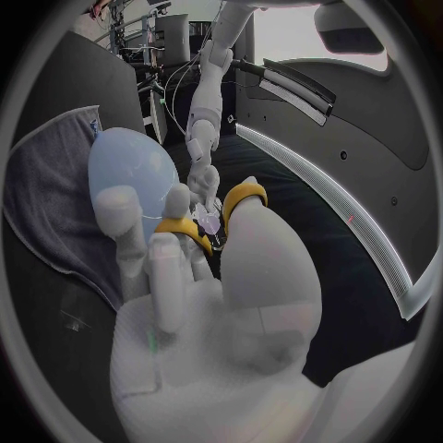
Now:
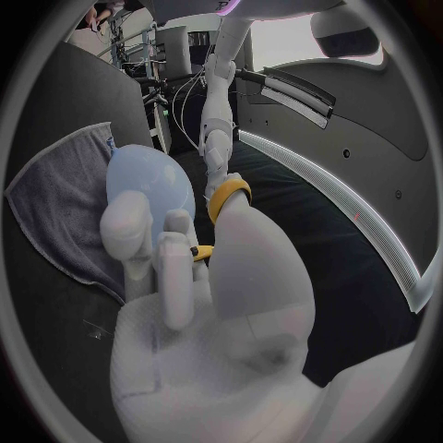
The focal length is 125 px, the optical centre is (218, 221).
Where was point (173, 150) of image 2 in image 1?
[167, 141]
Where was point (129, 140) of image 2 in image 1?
[116, 124]
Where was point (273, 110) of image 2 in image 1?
[272, 106]
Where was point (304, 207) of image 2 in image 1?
[298, 205]
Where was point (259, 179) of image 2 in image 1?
[255, 174]
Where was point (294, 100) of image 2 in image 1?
[293, 94]
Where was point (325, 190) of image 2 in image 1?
[320, 190]
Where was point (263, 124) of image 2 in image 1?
[261, 119]
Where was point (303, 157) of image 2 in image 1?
[299, 155]
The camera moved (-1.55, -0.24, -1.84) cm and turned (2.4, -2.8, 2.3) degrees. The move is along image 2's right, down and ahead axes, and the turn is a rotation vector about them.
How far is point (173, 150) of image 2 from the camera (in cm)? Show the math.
Match in image 1: (167, 141)
Lens distortion: too large to triangulate
Depth ≈ 239.4 cm
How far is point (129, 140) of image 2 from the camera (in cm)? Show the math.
Match in image 1: (116, 124)
Lens distortion: too large to triangulate
Depth ≈ 34.7 cm
